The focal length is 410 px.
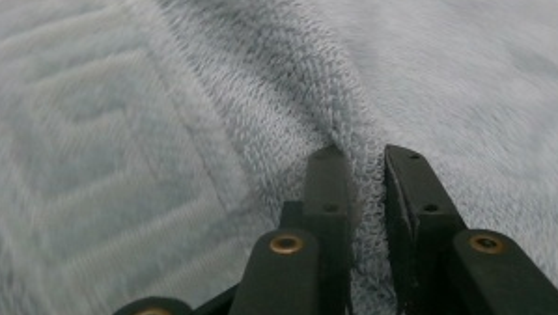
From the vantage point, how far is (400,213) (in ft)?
0.276

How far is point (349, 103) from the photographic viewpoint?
0.114 metres

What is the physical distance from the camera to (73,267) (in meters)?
0.091

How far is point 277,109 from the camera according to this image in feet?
0.394

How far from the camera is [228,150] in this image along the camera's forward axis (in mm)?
113

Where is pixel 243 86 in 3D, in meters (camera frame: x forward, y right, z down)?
(0.127, -0.011, -0.022)

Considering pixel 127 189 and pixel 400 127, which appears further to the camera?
pixel 400 127

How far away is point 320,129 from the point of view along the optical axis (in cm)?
11.8

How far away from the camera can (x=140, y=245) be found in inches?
3.69

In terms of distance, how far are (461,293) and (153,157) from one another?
81mm

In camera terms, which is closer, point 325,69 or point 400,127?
point 325,69

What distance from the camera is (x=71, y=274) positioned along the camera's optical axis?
0.090m

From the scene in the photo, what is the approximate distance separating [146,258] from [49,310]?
2.0 centimetres

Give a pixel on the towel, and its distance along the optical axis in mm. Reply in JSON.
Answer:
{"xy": [362, 155], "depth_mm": 108}

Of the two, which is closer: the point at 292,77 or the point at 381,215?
the point at 381,215

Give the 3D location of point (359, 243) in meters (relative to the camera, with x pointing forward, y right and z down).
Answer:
(0.096, 0.020, 0.021)

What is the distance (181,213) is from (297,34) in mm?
63

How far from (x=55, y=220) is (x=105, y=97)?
0.133 ft
